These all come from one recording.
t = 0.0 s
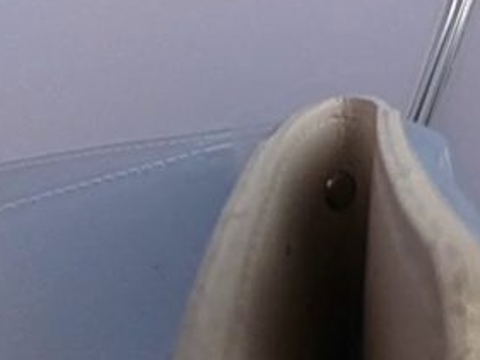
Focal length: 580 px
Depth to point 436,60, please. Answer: 92.2 cm
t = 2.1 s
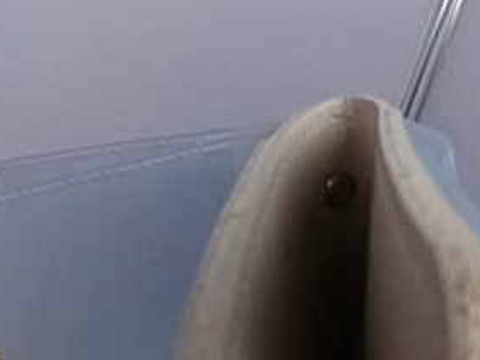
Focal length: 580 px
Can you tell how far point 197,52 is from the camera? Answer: 68.1 cm
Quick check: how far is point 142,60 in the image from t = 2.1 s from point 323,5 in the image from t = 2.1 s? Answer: 27.3 cm
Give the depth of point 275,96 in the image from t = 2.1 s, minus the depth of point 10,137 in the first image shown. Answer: 20.9 cm
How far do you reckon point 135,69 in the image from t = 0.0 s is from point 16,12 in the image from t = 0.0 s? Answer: 15.1 cm
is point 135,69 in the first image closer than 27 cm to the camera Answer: no
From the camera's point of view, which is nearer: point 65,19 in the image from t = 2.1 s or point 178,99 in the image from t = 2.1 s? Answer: point 65,19 in the image from t = 2.1 s
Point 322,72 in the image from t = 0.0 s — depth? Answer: 80.0 cm
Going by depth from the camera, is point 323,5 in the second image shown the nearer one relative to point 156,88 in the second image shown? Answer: no
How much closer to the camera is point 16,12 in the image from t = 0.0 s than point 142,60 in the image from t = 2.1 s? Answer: 10.8 cm
